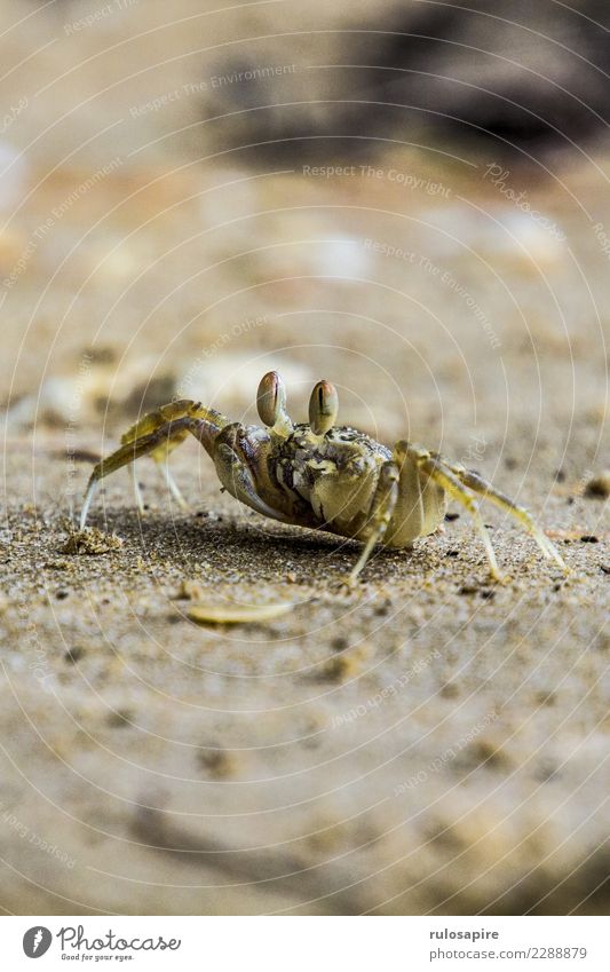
> Longest visible extent of the broken shell piece in metres? Leave out the unit.
0.020
> Measure the straight-line distance from the broken shell piece at (237, 613) to the crab at (317, 474). I need it in metres. Leave out the unit.
0.033
> Tell me how far into the scene the crab at (317, 474) sits, measured from the camera. I need it in metres. Leave out the unit.
0.273
